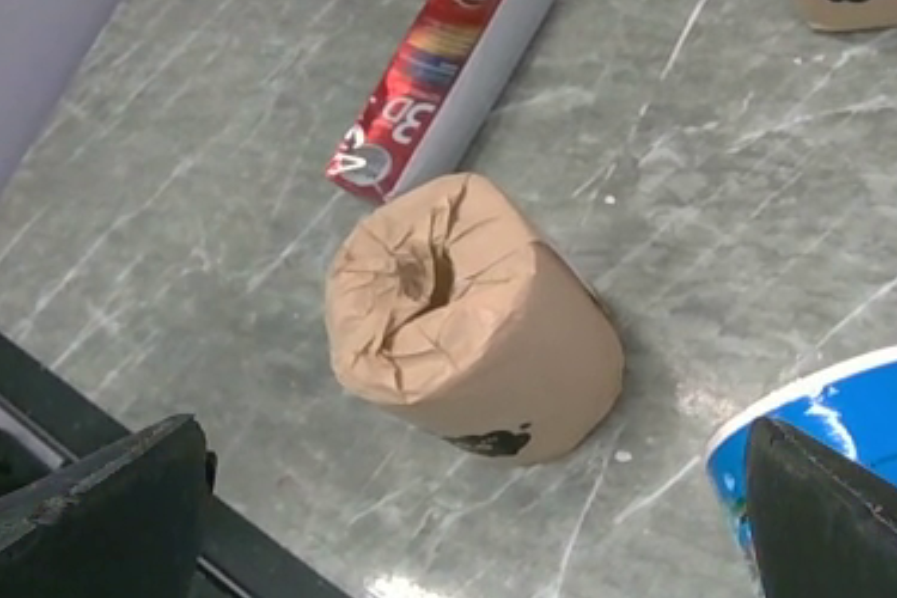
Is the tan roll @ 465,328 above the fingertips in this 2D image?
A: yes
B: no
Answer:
A
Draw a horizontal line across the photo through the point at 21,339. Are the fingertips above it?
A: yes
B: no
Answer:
B
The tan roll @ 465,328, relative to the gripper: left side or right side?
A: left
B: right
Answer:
A
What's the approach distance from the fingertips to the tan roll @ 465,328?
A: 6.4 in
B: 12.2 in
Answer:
A
